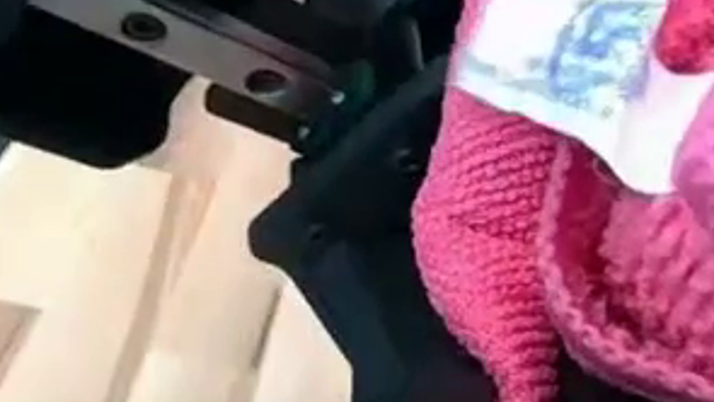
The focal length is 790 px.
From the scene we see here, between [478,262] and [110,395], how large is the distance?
23.8 cm

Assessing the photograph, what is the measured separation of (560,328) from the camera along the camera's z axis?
8.1 cm

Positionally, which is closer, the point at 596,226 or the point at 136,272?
the point at 596,226

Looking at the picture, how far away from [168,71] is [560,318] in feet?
0.294

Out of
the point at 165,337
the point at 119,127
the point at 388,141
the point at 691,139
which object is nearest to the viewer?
the point at 691,139

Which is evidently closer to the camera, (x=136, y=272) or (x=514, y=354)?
(x=514, y=354)

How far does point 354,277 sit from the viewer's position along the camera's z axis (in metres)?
0.126

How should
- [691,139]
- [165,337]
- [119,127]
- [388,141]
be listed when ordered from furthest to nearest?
[165,337] > [119,127] > [388,141] > [691,139]

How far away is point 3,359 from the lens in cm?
29.7

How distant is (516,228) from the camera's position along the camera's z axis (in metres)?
0.089

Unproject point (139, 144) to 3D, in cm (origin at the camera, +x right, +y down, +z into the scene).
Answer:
(-3.8, -1.0, 14.5)

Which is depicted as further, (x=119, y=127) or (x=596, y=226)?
(x=119, y=127)

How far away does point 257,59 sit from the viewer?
0.405 feet

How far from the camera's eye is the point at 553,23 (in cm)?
9.0

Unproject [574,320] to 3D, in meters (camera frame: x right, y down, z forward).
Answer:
(0.022, 0.012, 0.079)

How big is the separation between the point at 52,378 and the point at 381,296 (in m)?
0.214

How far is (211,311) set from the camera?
329 mm

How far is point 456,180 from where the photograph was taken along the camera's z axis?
0.305 ft

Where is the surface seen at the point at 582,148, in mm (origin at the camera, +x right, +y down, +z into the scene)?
(26, -6, 87)

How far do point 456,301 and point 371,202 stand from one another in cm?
3.8

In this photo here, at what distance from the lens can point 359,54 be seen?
0.414 feet

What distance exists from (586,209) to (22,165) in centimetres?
33.4

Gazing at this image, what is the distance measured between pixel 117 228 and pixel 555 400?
0.299m
